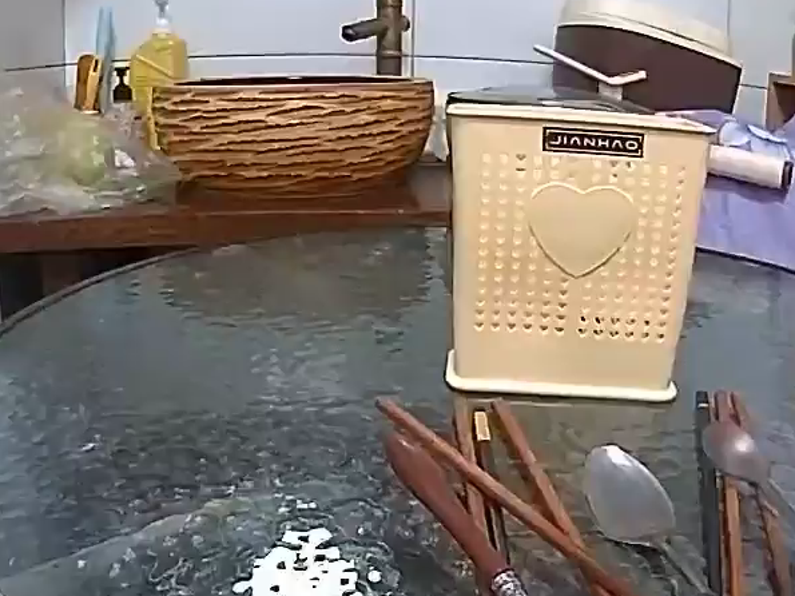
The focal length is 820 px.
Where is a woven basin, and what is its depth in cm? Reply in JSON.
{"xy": [261, 132], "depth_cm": 94.0}
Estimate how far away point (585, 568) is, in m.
0.287
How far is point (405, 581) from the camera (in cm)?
29.9
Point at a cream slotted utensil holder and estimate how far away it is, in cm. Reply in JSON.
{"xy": [580, 198], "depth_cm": 40.7}
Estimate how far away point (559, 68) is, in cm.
120.5
